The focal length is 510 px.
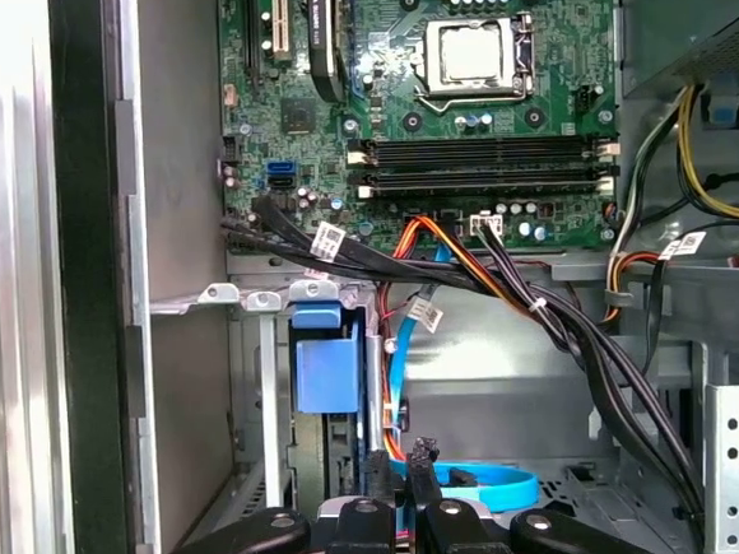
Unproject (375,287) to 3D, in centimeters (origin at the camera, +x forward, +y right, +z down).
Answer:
(27.6, 0.3, 0.6)

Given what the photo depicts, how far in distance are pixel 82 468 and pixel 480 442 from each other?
9.61 inches

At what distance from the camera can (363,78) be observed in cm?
31.1

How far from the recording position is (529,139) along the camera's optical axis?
30.4 cm

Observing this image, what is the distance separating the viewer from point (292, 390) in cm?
18.4

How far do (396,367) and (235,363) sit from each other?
0.121 m

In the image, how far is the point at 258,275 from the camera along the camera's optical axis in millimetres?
331

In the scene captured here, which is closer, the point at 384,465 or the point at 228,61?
the point at 384,465

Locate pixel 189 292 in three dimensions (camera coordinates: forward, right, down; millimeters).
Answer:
(262, -94, 8)

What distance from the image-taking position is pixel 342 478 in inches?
7.39

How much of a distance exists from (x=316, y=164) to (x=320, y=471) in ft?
0.633

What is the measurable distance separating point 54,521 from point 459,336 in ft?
1.037

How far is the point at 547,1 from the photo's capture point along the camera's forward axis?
0.306m

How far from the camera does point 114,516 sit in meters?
0.168

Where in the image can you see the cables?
(472,275)

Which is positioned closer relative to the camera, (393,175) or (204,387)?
(204,387)

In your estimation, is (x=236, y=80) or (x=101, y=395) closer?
(x=101, y=395)

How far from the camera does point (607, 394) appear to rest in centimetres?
21.9
